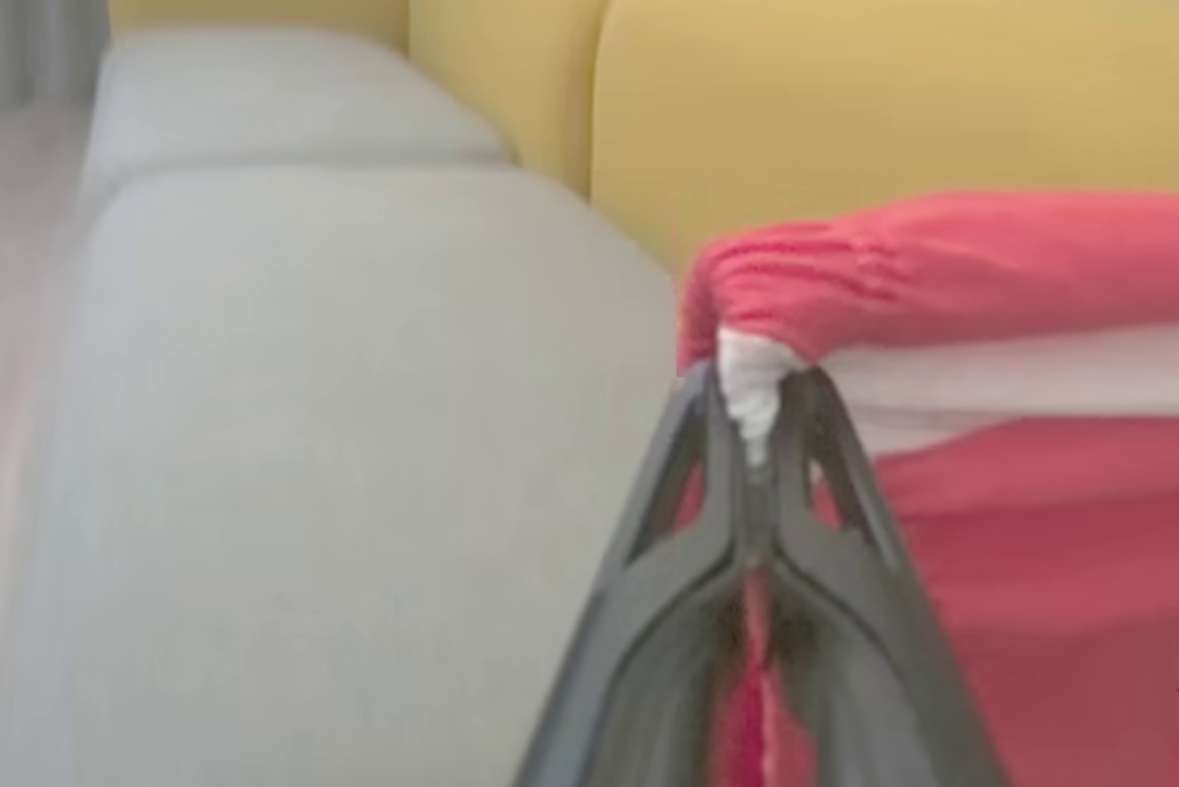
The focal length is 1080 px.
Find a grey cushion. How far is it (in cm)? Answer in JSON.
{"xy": [175, 113], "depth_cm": 157.0}
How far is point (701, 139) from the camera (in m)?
1.154
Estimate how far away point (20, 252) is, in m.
1.943
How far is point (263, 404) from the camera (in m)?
0.730
